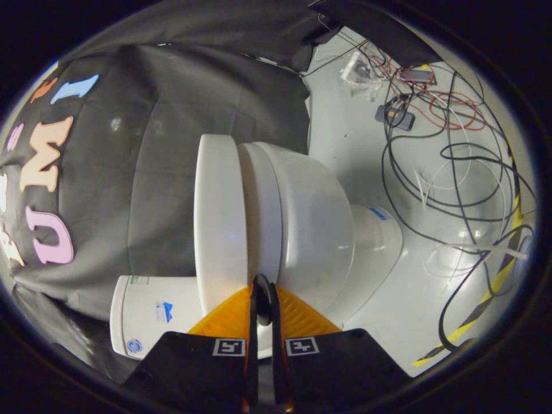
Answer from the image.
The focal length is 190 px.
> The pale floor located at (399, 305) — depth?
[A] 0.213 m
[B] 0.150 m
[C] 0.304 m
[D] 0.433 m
[C]
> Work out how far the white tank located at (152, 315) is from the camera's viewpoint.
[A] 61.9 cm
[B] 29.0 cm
[B]
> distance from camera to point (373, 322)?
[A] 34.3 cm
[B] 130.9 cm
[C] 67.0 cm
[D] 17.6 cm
[A]
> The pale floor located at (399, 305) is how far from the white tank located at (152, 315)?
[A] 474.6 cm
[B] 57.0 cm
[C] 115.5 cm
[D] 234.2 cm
[B]
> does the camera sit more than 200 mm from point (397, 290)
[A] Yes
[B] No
[A]
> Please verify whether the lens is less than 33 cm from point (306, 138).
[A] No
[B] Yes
[A]
